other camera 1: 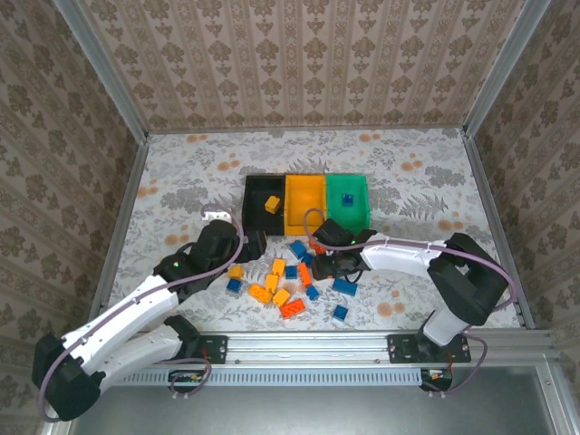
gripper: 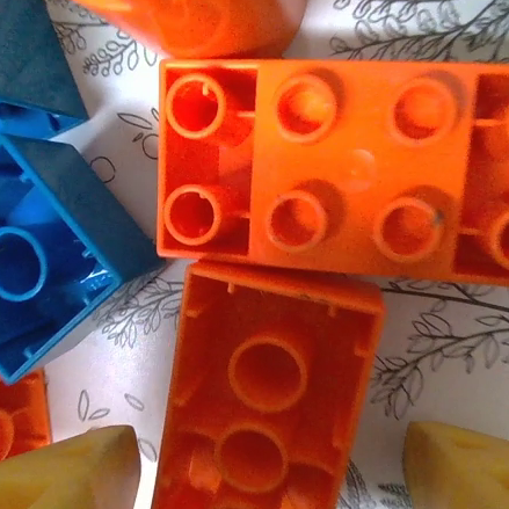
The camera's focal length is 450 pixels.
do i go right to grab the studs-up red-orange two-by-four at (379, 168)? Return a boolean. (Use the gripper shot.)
true
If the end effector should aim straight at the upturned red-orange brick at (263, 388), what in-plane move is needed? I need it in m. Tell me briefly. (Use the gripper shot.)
Shift 0.002 m left and 0.021 m up.
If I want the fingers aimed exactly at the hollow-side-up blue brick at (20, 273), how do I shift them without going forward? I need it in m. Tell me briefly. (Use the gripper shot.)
Needs 0.047 m left and 0.036 m up to point at the hollow-side-up blue brick at (20, 273).
